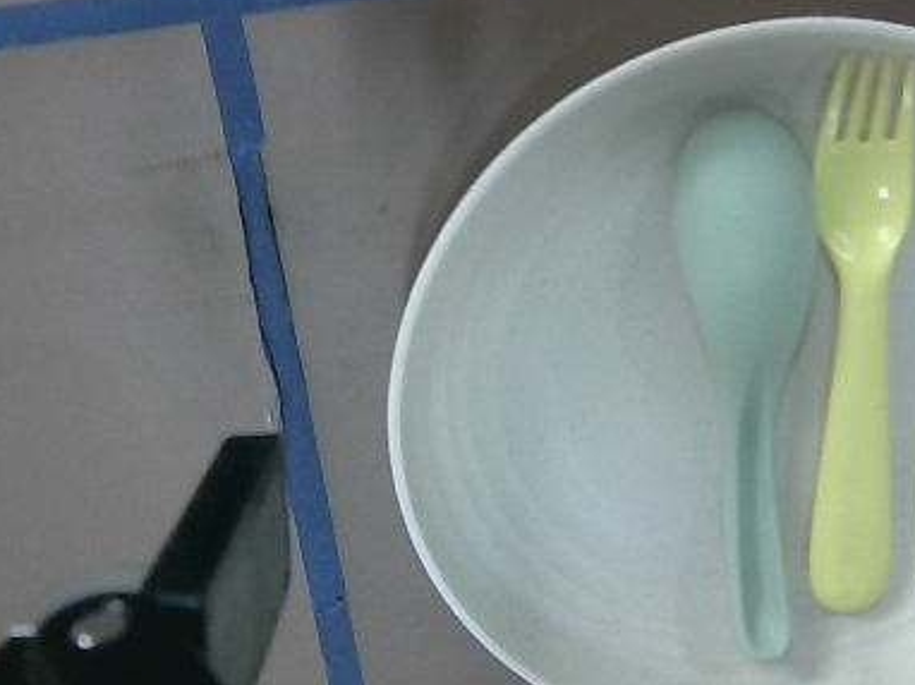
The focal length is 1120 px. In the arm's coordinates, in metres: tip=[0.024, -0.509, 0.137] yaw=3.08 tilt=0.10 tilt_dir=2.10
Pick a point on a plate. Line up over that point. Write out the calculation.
Plate: pixel (556, 413)
Going straight down, the gripper lands at: (555, 211)
Gap right in the picture ~ 0.000 m
Gap up in the picture ~ -0.058 m
Picture right, in the arm's axes = (cos(yaw), sin(yaw)) = (cos(3.08), sin(3.08)) = (-0.998, 0.062)
Picture up, in the arm's axes = (-sin(yaw), cos(yaw)) = (-0.062, -0.998)
Move = gap right * picture right + gap up * picture up = 0.000 * (-0.998, 0.062) + (-0.058) * (-0.062, -0.998) = (0.004, 0.058) m
Goal = tip + move = (0.024, -0.509) + (0.004, 0.058) = (0.028, -0.451) m
Distance to move = sqrt(0.004**2 + 0.058**2) = 0.058 m
Lined up before moving (within 0.02 m)? 0.058 >= 0.02, so no
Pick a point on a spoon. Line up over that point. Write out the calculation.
Spoon: pixel (741, 209)
Going straight down, the gripper lands at: (555, 211)
Gap right in the picture ~ 0.043 m
Gap up in the picture ~ 0.001 m
Picture right, in the arm's axes = (cos(yaw), sin(yaw)) = (cos(3.08), sin(3.08)) = (-0.998, 0.062)
Picture up, in the arm's axes = (-sin(yaw), cos(yaw)) = (-0.062, -0.998)
Move = gap right * picture right + gap up * picture up = 0.043 * (-0.998, 0.062) + 0.001 * (-0.062, -0.998) = (-0.043, 0.002) m
Goal = tip + move = (0.024, -0.509) + (-0.043, 0.002) = (-0.019, -0.507) m
Distance to move = sqrt((-0.043)**2 + 0.002**2) = 0.043 m
Lined up before moving (within 0.02 m)? 0.043 >= 0.02, so no
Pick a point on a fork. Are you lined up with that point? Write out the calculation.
Fork: pixel (865, 149)
Going straight down, the gripper lands at: (555, 211)
Gap right in the picture ~ 0.073 m
Gap up in the picture ~ 0.014 m
Picture right, in the arm's axes = (cos(yaw), sin(yaw)) = (cos(3.08), sin(3.08)) = (-0.998, 0.062)
Picture up, in the arm's axes = (-sin(yaw), cos(yaw)) = (-0.062, -0.998)
Move = gap right * picture right + gap up * picture up = 0.073 * (-0.998, 0.062) + 0.014 * (-0.062, -0.998) = (-0.074, -0.009) m
Goal = tip + move = (0.024, -0.509) + (-0.074, -0.009) = (-0.050, -0.518) m
Distance to move = sqrt((-0.074)**2 + (-0.009)**2) = 0.075 m
Lined up (within 0.02 m)? 0.075 >= 0.02, so no
